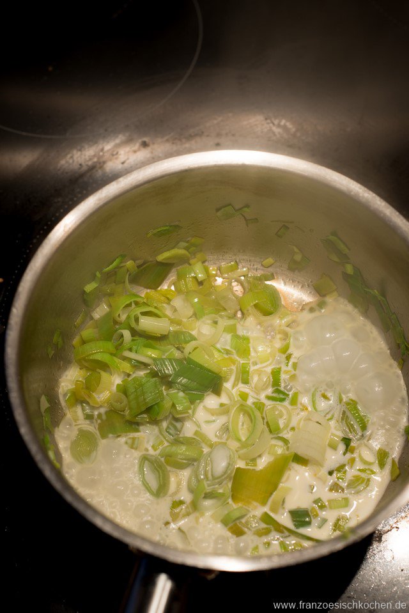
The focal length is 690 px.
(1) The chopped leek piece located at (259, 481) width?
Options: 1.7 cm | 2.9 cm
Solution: 1.7 cm
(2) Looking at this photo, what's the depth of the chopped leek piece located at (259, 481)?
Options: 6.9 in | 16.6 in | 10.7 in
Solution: 10.7 in
